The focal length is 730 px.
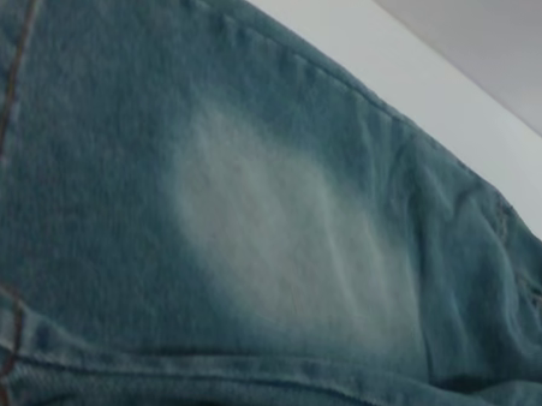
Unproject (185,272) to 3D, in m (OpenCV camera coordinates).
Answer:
(-0.029, 0.024, 0.249)

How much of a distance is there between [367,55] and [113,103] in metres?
0.233

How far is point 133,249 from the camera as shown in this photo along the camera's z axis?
0.235 meters

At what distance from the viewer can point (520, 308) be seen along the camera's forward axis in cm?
48.1

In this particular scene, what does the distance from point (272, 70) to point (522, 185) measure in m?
0.337

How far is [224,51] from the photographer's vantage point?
31.6 centimetres

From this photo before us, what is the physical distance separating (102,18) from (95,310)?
110 mm

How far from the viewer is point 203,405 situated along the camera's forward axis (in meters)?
0.228

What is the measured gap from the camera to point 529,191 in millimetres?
610

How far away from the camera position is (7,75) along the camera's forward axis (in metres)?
0.222

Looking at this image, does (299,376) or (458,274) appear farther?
(458,274)

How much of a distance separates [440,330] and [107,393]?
0.228 meters

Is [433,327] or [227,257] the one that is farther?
[433,327]

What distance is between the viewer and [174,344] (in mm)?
234

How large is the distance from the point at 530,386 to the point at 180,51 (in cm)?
26.7

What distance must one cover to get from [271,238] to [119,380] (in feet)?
0.403

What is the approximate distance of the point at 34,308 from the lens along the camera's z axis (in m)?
0.199

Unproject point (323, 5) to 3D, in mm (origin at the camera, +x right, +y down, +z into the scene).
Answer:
(31, -114, 426)

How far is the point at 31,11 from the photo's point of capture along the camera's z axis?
0.786ft

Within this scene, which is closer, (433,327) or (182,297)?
(182,297)

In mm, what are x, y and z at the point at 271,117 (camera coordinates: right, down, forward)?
(0, -38, 326)
